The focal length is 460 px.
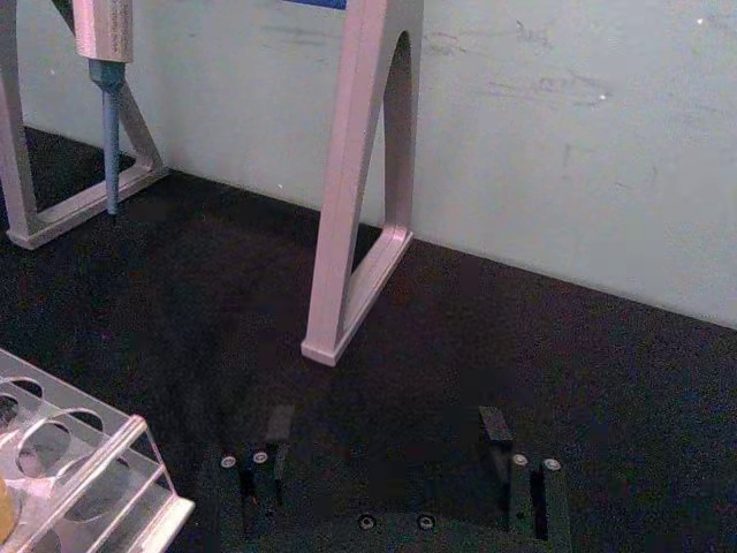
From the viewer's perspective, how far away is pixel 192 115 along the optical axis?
0.461m

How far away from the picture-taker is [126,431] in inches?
6.64

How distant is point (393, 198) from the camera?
1.238 ft

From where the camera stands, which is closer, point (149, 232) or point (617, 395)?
point (617, 395)

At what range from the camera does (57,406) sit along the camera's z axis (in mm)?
190

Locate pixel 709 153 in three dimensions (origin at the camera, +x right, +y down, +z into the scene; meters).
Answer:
(0.238, -0.085, 0.311)

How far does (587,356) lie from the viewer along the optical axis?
332mm

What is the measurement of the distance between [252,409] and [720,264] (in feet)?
1.194

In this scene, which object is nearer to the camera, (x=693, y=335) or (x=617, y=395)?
(x=617, y=395)

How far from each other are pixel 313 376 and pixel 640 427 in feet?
0.697

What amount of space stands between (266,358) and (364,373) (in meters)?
0.067

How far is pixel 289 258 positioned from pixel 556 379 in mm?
232

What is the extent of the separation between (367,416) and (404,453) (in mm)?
32

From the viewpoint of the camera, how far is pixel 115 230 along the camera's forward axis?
0.409m

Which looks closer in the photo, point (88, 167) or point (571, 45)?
point (571, 45)

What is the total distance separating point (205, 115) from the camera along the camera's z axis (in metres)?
0.455

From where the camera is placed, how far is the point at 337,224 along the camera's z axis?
0.264 m

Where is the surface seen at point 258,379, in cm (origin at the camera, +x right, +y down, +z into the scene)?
(-7.0, 6.7, 29.5)

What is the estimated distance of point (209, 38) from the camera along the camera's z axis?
0.405m

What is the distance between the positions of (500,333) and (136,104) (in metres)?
0.393

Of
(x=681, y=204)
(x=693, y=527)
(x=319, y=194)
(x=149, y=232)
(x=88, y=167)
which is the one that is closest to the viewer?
(x=693, y=527)

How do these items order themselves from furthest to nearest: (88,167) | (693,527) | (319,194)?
(88,167) → (319,194) → (693,527)

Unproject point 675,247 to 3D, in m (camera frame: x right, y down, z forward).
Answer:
(0.244, -0.024, 0.354)
